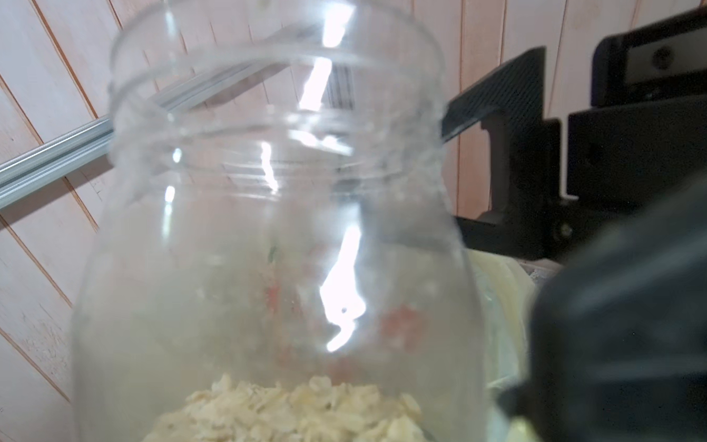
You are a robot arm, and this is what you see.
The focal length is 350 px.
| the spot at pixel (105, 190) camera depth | 0.40m |
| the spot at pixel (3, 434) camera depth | 0.33m |
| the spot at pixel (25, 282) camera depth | 0.33m |
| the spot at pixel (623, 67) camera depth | 0.13m |
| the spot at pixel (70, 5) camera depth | 0.35m |
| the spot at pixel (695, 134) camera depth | 0.11m |
